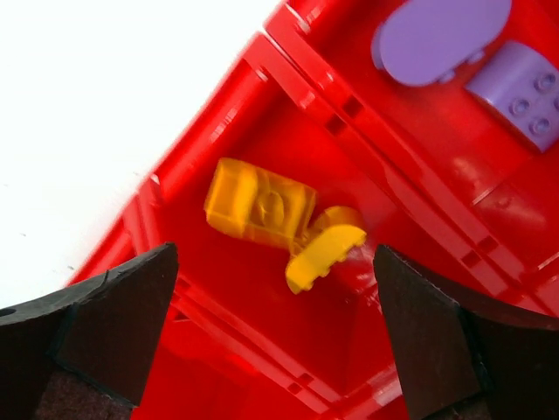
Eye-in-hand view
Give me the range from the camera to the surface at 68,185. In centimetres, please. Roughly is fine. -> 25
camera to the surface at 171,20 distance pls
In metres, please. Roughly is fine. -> 0.20
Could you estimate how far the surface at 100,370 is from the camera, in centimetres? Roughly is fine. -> 9
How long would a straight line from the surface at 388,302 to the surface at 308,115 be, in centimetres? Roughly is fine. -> 8
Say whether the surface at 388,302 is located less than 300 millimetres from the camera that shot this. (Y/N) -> Y
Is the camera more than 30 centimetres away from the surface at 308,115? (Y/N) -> N
